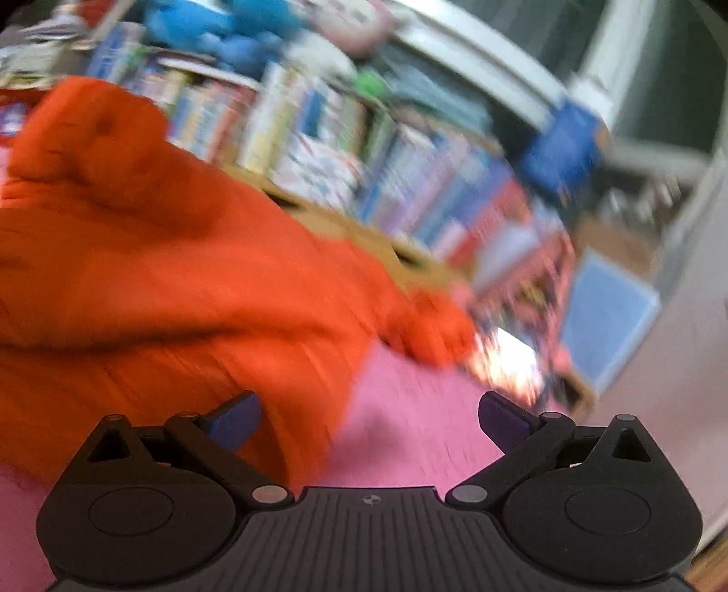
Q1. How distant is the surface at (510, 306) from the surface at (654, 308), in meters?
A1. Approx. 0.257 meters.

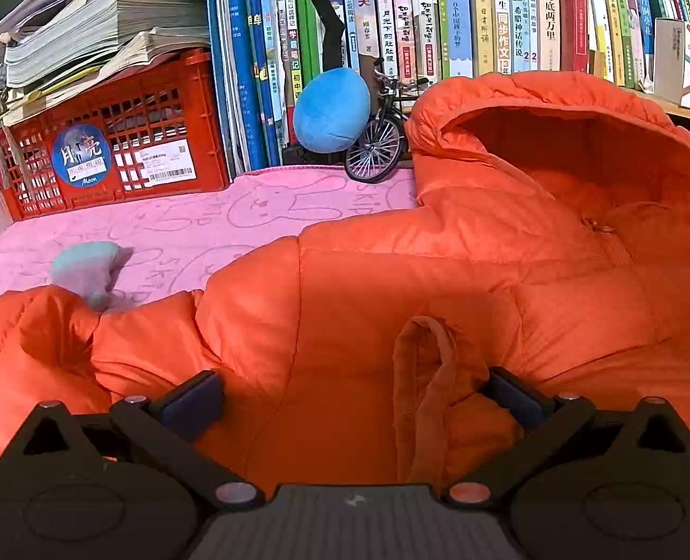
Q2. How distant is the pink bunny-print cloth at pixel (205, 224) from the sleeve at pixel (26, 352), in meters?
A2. Approx. 0.203 meters.

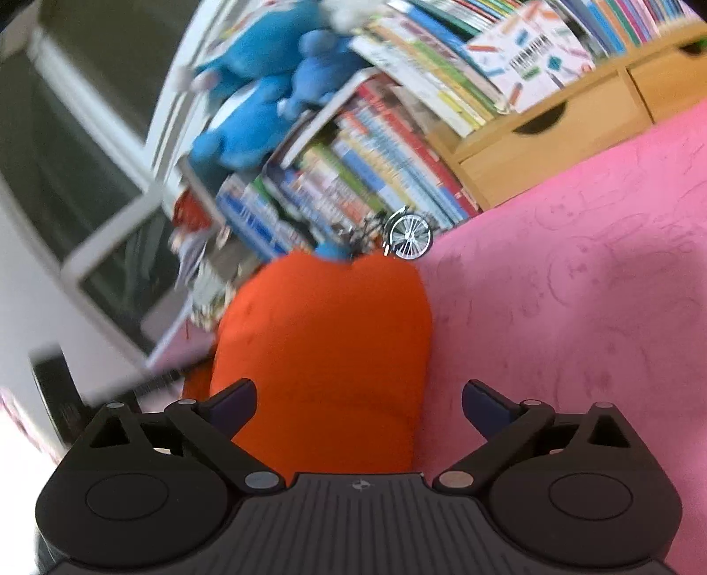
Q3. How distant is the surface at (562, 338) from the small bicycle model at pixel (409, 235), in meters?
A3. Approx. 0.306 meters.

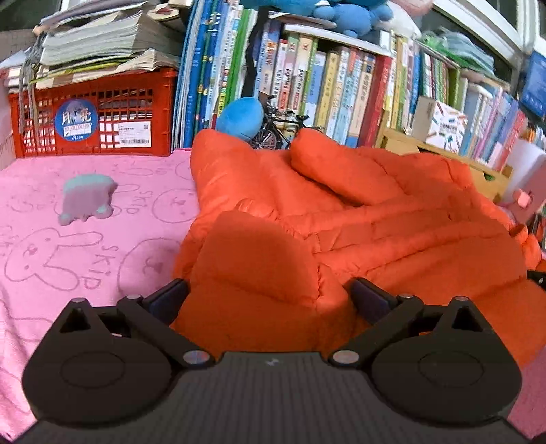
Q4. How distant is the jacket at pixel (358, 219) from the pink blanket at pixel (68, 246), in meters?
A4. Approx. 0.234 meters.

